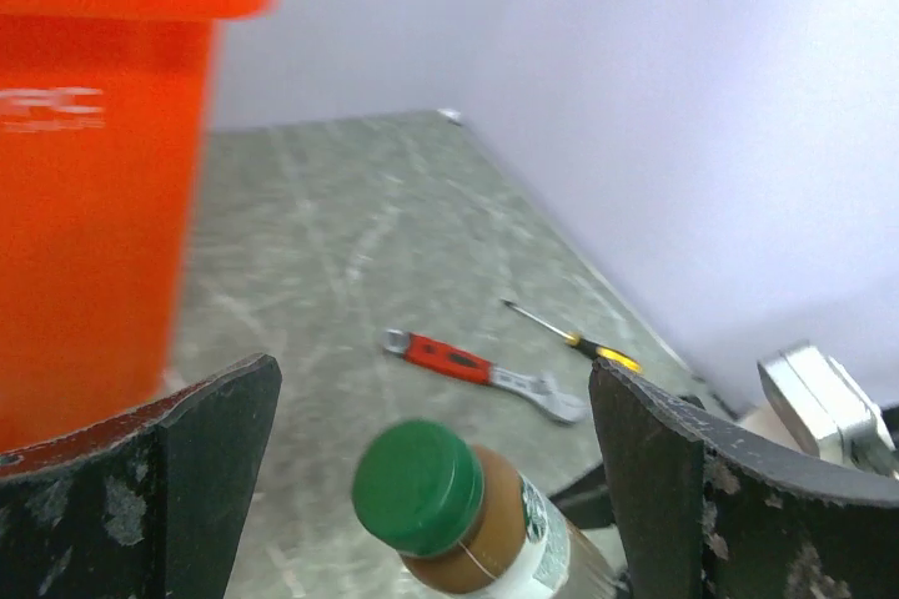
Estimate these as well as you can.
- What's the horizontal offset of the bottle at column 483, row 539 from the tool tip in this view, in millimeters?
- Should be 16 millimeters right.
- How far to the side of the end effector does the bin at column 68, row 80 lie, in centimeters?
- For the bin at column 68, row 80: 14.6 centimeters left.
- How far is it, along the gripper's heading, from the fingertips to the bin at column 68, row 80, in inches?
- Still 4.6 inches.
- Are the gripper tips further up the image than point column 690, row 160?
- No.
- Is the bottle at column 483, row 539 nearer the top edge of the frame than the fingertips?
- No.
